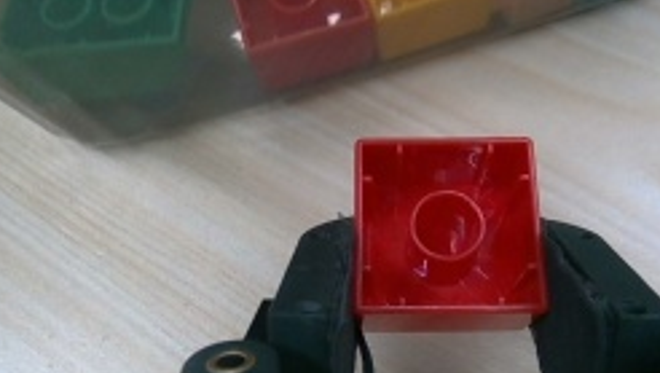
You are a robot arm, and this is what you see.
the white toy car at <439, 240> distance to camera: Not visible.
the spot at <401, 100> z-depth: 16.7 centimeters.
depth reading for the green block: 12.2 centimeters.
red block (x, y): <446, 232>
